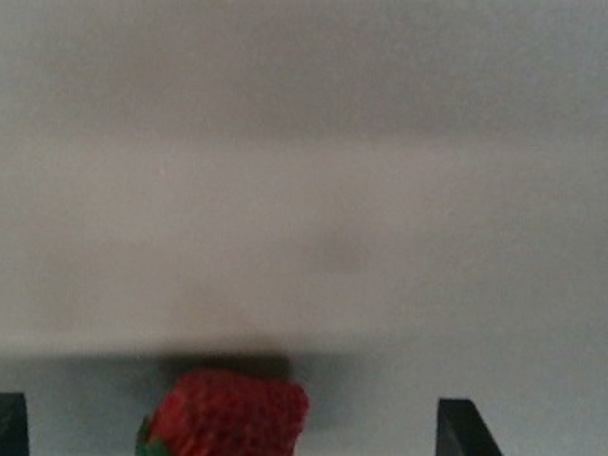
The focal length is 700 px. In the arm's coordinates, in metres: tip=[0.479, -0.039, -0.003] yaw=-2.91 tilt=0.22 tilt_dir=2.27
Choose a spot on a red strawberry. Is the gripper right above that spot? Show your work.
Red strawberry: at (218, 440)
Where the gripper would land: (238, 413)
Error right in the picture ≈ -0.005 m
Error up in the picture ≈ 0.004 m
Picture right, in the arm's axes = (cos(yaw), sin(yaw)) = (cos(-2.91), sin(-2.91)) = (-0.973, -0.230)
Picture up, in the arm's axes = (-sin(yaw), cos(yaw)) = (0.230, -0.973)
Move = error right · picture right + error up · picture up = -0.005 · (-0.973, -0.230) + 0.004 · (0.230, -0.973) = (0.006, -0.003) m
Goal = tip + move = (0.479, -0.039) + (0.006, -0.003) = (0.485, -0.042) m
Distance to move = √(0.006² + (-0.003)²) = 0.007 m
Lined up (within 0.02 m)? 0.007 < 0.02, so yes
